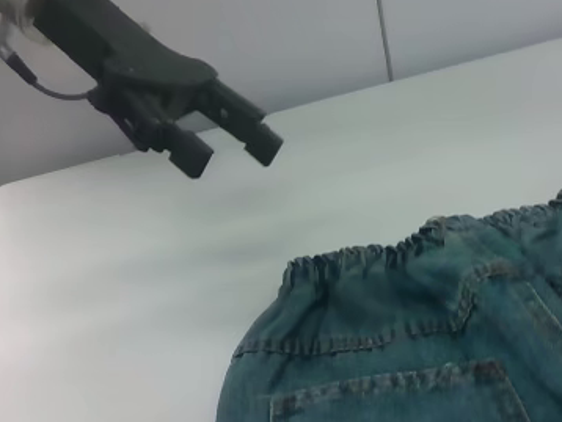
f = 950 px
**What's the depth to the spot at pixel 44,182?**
About 0.86 m.

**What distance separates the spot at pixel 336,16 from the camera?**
About 0.89 m.

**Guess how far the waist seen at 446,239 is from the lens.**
About 0.55 m.

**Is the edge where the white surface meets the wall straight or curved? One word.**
Straight

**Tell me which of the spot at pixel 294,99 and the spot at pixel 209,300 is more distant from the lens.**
The spot at pixel 294,99.

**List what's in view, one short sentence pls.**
There's a dark robot gripper with a cable, some blue denim clothing, a white tabletop and a pale wall.

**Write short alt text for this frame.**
A dark two-fingered gripper hovers over a white surface near a pair of blue jeans with a gathered waist.

